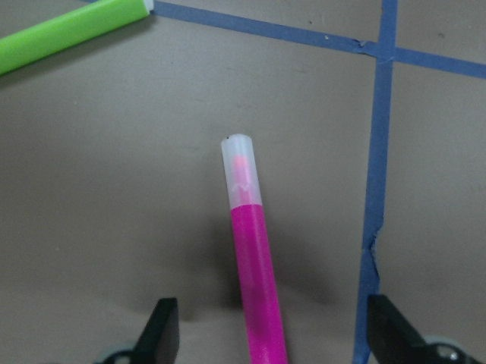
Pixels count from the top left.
Sideways adjustment for the pen at column 252, row 246 (millimeters)?
left: 8 millimeters
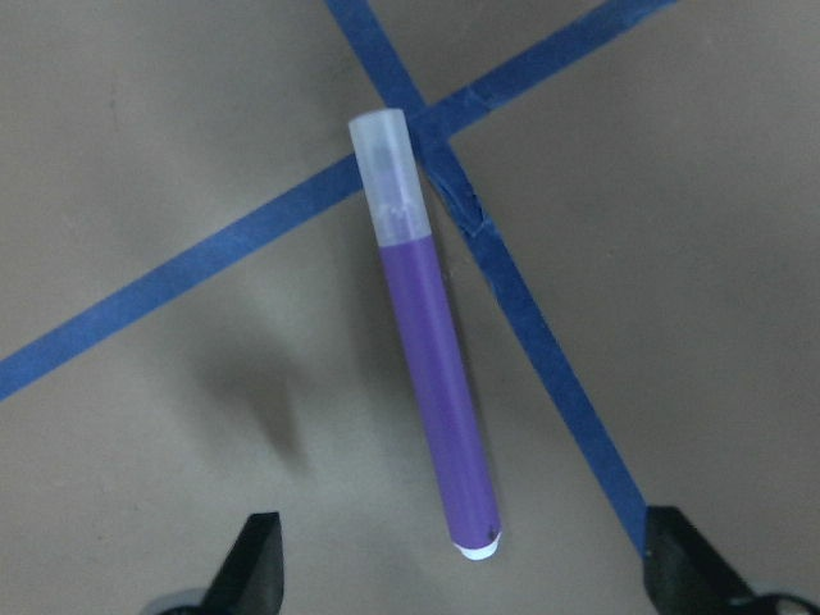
Sideways adjustment for the pen at column 379, row 135?
(A) right: 22 millimeters (B) left: 22 millimeters
(B) left: 22 millimeters
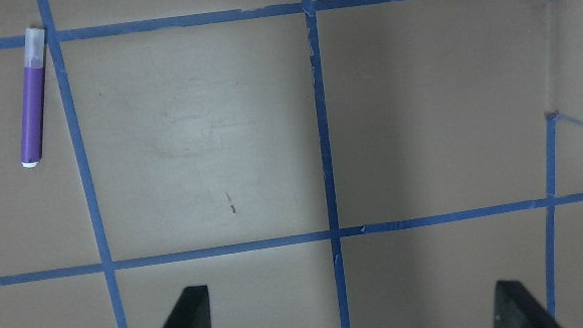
Sideways adjustment for the pen at column 34, row 35?
(A) left: 269 millimeters (B) right: 269 millimeters
(A) left: 269 millimeters
